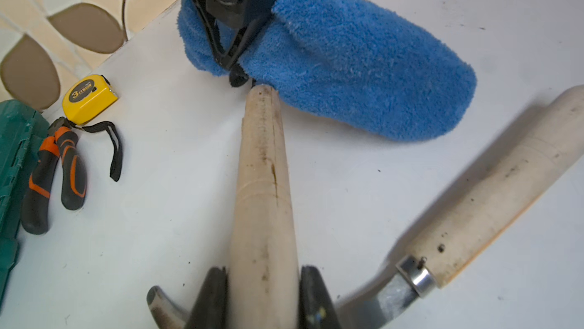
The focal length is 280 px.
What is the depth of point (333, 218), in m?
0.17
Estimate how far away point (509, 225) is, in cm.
13.2
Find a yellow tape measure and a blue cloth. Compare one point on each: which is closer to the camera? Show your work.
Yellow tape measure: at (91, 96), depth ~ 32.8 cm
Blue cloth: at (352, 65), depth ~ 14.9 cm
Comparison: 14.9 < 32.8
Closer to the camera: blue cloth
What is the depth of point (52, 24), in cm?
40.3
